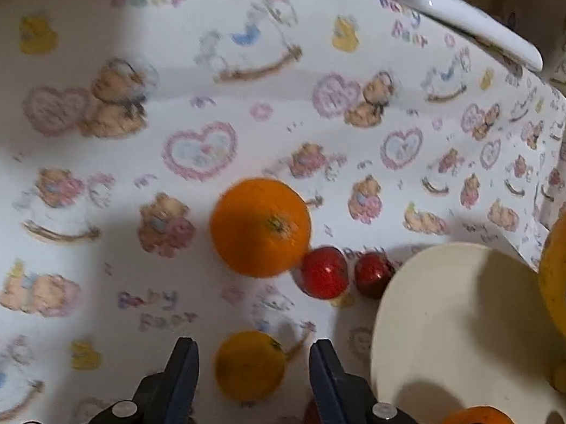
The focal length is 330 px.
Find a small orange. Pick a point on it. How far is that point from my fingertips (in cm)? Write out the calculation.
Where the fingertips would meet: at (249, 348), depth: about 13.1 cm
Small orange: at (249, 372), depth: about 11.9 cm
Forward = object depth - fingertip depth = 11.9 - 13.1 = -1.2 cm
Right of the fingertips: about 0.0 cm
Down from the fingertips: about 0.7 cm
Total distance = sqrt(forward^2 + right^2 + down^2) = sqrt((-1.2)^2 + 0.0^2 + 0.7^2) = 1.4 cm
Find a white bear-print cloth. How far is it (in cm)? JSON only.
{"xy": [36, 225], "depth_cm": 14.3}
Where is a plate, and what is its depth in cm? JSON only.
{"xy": [468, 333], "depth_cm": 15.5}
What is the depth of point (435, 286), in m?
0.162
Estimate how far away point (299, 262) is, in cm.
16.5
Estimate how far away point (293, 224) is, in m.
0.155
